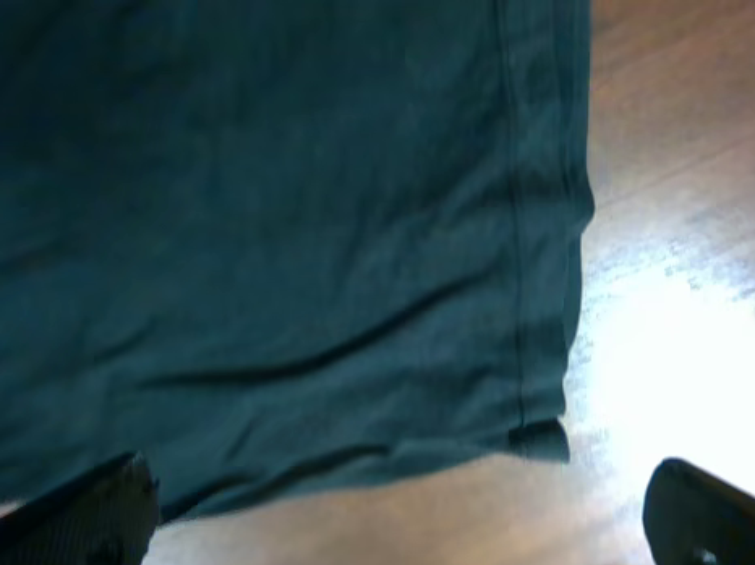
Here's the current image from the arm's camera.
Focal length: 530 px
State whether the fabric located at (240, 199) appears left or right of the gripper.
left

